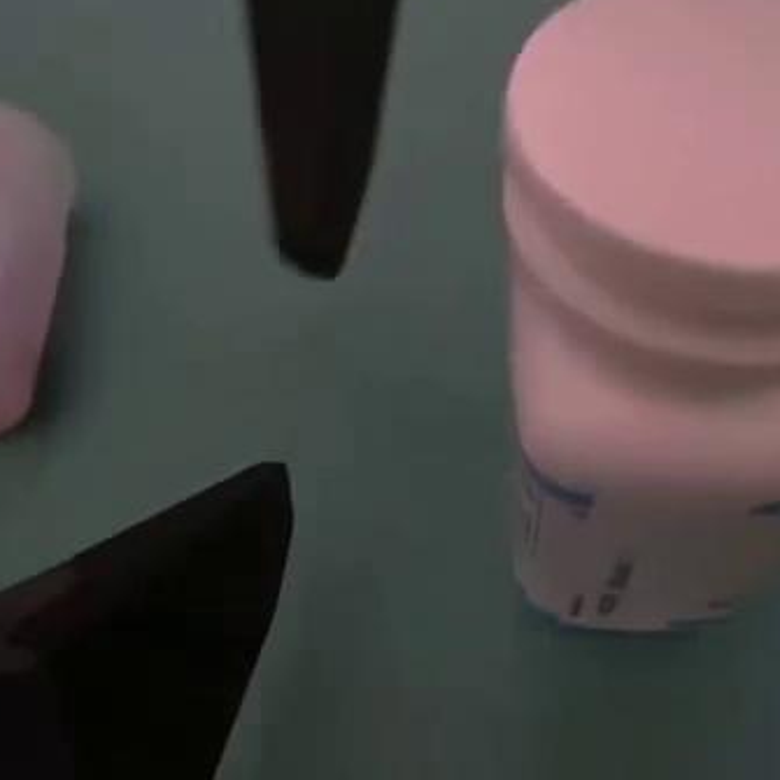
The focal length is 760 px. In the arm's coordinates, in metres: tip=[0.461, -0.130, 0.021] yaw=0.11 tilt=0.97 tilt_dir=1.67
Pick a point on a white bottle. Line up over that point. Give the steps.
White bottle: at (741, 124)
Going straight down, the gripper lands at: (560, 499)
Offset right in the picture ~ 0.010 m
Offset up in the picture ~ 0.006 m
Picture right, in the arm's axes = (cos(yaw), sin(yaw)) = (cos(0.11), sin(0.11)) = (0.994, 0.110)
Picture up, in the arm's axes = (-sin(yaw), cos(yaw)) = (-0.110, 0.994)
Move = offset right * picture right + offset up * picture up = 0.010 * (0.994, 0.110) + 0.006 * (-0.110, 0.994) = (0.009, 0.007) m
Goal = tip + move = (0.461, -0.130) + (0.009, 0.007) = (0.470, -0.123) m
Length of the move = sqrt(0.009**2 + 0.007**2) = 0.011 m
Already lined up (within 0.02 m)? 0.011 < 0.02, so yes
